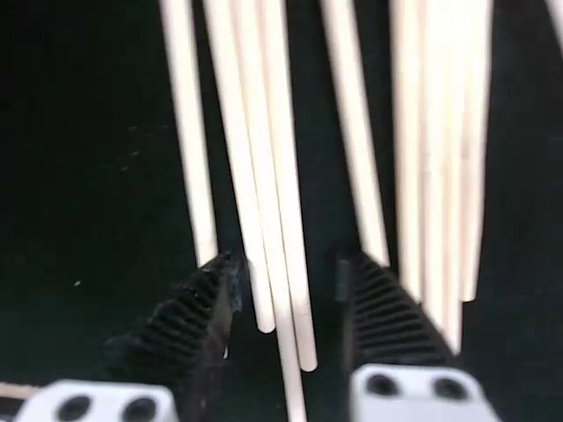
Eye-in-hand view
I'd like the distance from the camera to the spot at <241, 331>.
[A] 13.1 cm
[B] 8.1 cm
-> [A] 13.1 cm
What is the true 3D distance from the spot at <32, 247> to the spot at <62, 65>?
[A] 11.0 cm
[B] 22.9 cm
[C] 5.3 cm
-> [C] 5.3 cm
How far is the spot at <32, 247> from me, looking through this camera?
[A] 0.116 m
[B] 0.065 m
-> [A] 0.116 m
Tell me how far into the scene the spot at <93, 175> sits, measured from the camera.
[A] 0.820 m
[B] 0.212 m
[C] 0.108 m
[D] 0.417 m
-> [C] 0.108 m
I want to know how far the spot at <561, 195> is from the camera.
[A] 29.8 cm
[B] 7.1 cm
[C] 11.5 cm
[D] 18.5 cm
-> [C] 11.5 cm
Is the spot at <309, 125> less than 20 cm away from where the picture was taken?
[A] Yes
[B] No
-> [A] Yes
